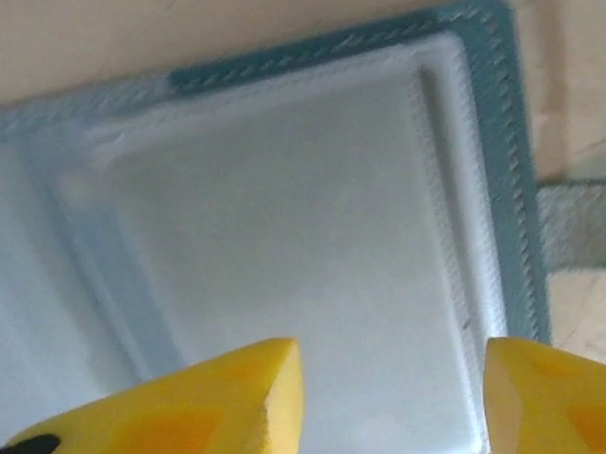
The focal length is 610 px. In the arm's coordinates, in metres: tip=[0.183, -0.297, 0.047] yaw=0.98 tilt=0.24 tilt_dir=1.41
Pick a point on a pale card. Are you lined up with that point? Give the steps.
Pale card: pixel (289, 247)
Where the gripper would land: (366, 288)
Error right in the image ≈ -0.013 m
Error up in the image ≈ 0.011 m
Image right, in the arm's axes = (cos(yaw), sin(yaw)) = (cos(0.98), sin(0.98)) = (0.557, 0.830)
Image up, in the arm's axes = (-sin(yaw), cos(yaw)) = (-0.830, 0.557)
Move = error right × image right + error up × image up = -0.013 × (0.557, 0.830) + 0.011 × (-0.830, 0.557) = (-0.016, -0.005) m
Target = tip + move = (0.183, -0.297) + (-0.016, -0.005) = (0.167, -0.302) m
Distance to move = √((-0.016)² + (-0.005)²) = 0.017 m
Lined up (within 0.02 m)? 0.017 < 0.02, so yes
